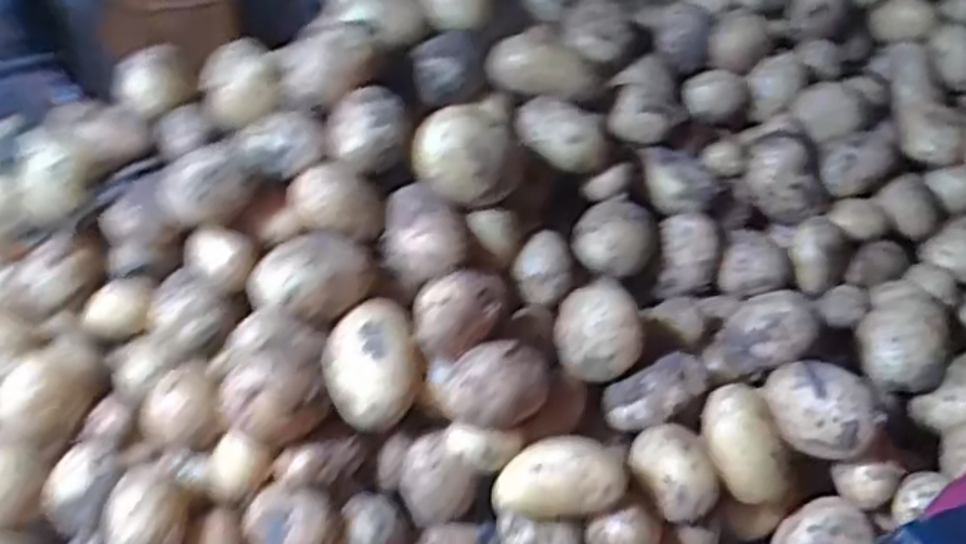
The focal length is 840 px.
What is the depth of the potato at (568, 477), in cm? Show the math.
Endpoints: (493, 486), (627, 477)
True size: about 7.2 cm
Size in pixels = sqrt((627 - 493)^2 + (486 - 477)^2) = 134 px
Distance from the camera = focal length * true size / size in pixels = 840 * 7.2 / 134 = 45.1 cm
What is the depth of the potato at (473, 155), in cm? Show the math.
Endpoints: (410, 157), (523, 157)
True size: about 6.9 cm
Size in pixels = 523 - 410 = 113 px
Distance from the camera = focal length * true size / size in pixels = 840 * 6.9 / 113 = 51.3 cm
